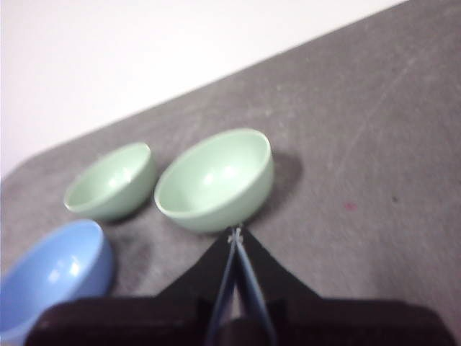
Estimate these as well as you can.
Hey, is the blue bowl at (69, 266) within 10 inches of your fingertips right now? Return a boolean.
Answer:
False
